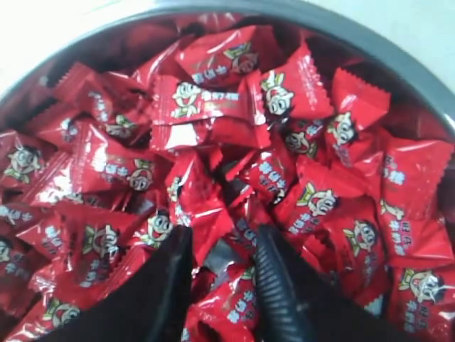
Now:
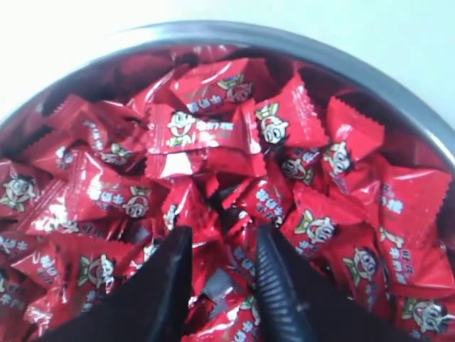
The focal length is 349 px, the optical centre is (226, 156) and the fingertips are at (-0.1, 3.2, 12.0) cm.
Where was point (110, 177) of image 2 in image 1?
[115, 150]
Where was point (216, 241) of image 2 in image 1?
[219, 213]
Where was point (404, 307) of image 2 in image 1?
[402, 278]
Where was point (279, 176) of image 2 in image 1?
[282, 148]
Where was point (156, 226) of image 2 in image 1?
[159, 197]
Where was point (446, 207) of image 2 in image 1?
[447, 178]
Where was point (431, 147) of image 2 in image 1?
[435, 116]
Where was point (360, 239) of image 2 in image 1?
[361, 211]
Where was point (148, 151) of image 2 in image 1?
[153, 122]
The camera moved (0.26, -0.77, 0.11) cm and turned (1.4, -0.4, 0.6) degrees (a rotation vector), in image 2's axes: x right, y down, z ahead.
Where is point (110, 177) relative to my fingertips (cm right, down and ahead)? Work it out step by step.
In image 1: (115, 150)
Lens distortion: small
Without the rotation = (115, 150) rotated by (-1.4, 0.4, -0.6) degrees = (118, 160)
Parallax in y = 160 - 177 = -17 px
Pixels from centre = 160 - 156 = 4 px
Depth = (focal length * move down - pixels from centre * move ahead) / parallax = (349 * (-0.77) - 4 * 0.11) / (-17) = (-268.73 - 0.44) / (-17) = -269.17 / (-17) = 15.8 cm
Right of the camera = (x - centre x) * depth / focal length = (110 - 226) * 15.8 / 349 = -5.3 cm
Down from the camera = (y - centre y) * depth / focal length = (177 - 156) * 15.8 / 349 = 1.0 cm
From the fingertips = (right, down, depth) - fingertips = (-5.3, 1.0, 15.8) - (-0.1, 3.2, 12.0) = (-5.2, -2.2, 3.8) cm
If I closed now, would that point be between the fingertips? no
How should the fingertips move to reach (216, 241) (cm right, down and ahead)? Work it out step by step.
In image 1: (219, 213)
Lens distortion: small
Without the rotation = (219, 213) rotated by (-1.4, 0.4, -0.6) degrees = (222, 222)
Parallax in y = 222 - 241 = -19 px
Pixels from centre = 222 - 156 = 66 px
Depth = (focal length * move down - pixels from centre * move ahead) / parallax = (349 * (-0.77) - 66 * 0.11) / (-19) = (-268.73 - 7.26) / (-19) = -275.99 / (-19) = 14.5 cm
Right of the camera = (x - centre x) * depth / focal length = (216 - 226) * 14.5 / 349 = -0.4 cm
Down from the camera = (y - centre y) * depth / focal length = (241 - 156) * 14.5 / 349 = 3.5 cm
From the fingertips = (right, down, depth) - fingertips = (-0.4, 3.5, 14.5) - (-0.1, 3.2, 12.0) = (-0.3, 0.3, 2.5) cm
If I closed now, would that point be between the fingertips? no
